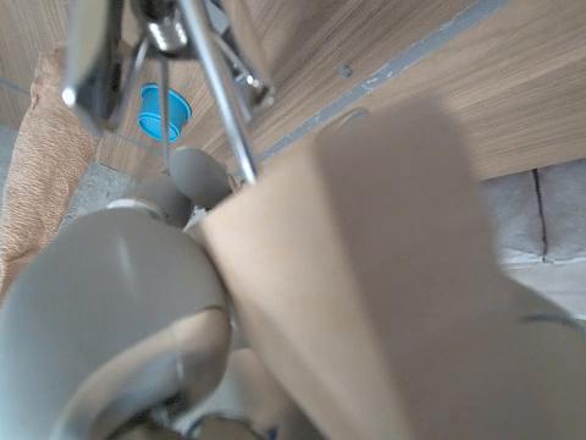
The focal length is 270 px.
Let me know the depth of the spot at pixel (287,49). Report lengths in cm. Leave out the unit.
29.2
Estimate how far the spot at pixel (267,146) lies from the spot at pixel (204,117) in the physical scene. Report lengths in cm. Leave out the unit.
11.2
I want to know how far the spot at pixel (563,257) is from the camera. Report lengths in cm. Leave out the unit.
36.3
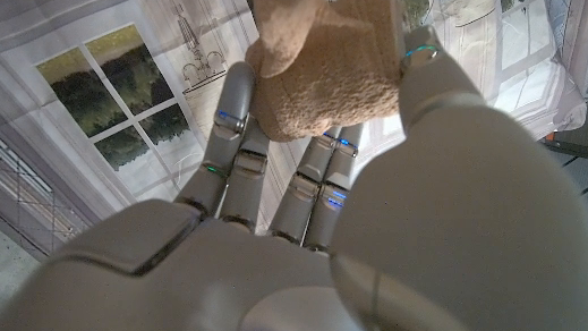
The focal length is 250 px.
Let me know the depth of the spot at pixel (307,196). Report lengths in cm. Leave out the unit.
13.2
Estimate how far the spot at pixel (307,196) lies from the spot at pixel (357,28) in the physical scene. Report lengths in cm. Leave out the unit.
7.4
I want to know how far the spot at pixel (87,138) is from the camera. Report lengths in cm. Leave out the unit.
46.1
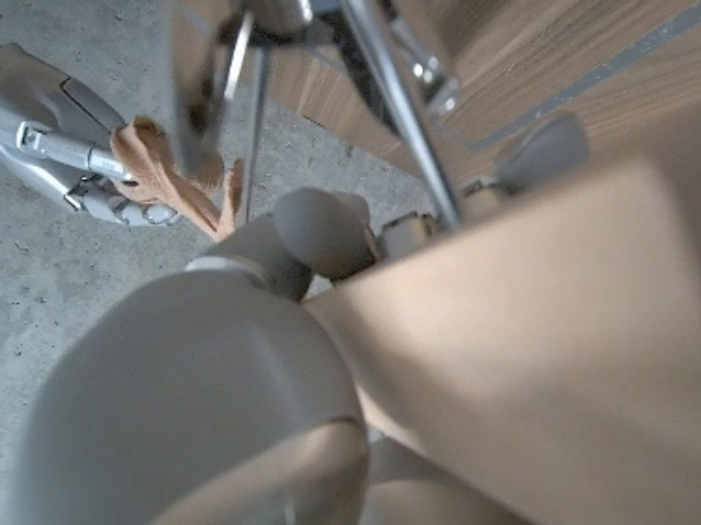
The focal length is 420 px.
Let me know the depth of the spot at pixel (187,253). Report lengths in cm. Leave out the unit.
80.7
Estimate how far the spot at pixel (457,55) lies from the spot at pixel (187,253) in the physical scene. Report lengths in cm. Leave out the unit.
55.8
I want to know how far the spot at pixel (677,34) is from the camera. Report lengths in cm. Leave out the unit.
32.7
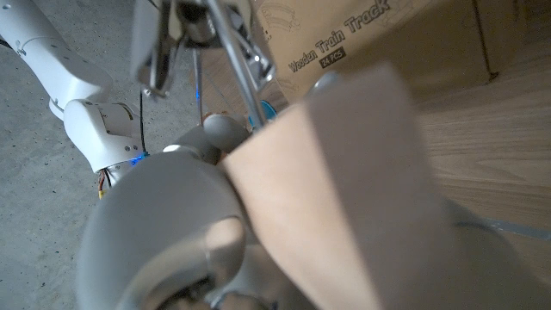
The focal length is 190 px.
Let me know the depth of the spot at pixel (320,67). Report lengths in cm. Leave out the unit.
21.8
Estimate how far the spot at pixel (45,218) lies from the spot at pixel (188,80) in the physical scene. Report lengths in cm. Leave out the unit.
64.2
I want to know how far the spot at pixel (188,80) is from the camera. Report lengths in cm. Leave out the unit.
82.1
